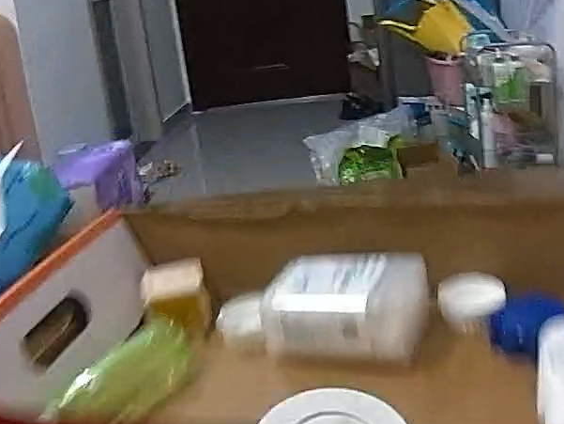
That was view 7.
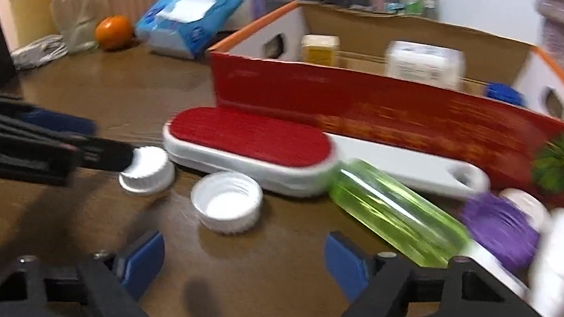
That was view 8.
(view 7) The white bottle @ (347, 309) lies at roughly 37.1 centimeters from the camera.
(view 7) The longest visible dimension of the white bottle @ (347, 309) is 9.5 centimeters.
